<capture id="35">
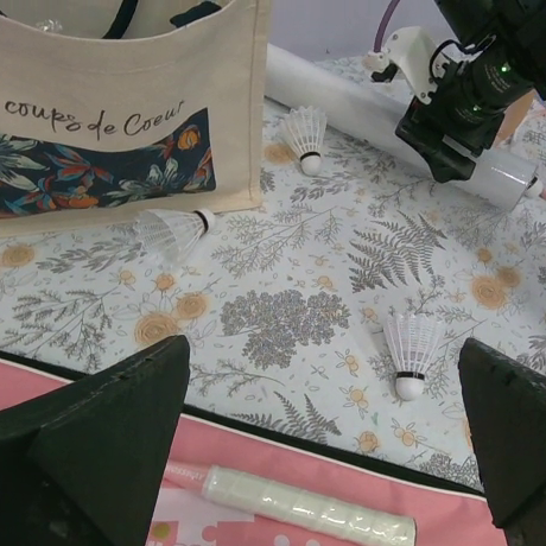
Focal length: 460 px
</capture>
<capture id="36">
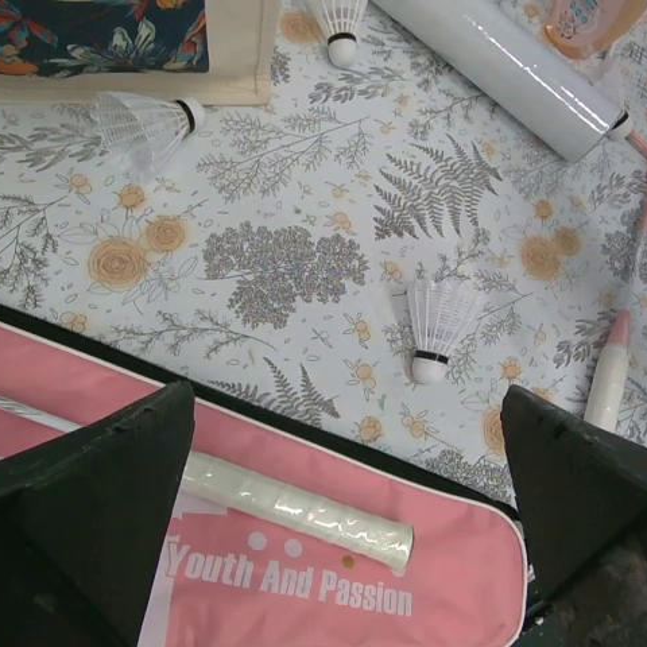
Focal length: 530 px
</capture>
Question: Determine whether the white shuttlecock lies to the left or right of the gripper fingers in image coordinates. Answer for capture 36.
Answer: Right

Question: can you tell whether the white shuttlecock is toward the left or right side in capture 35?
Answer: Right

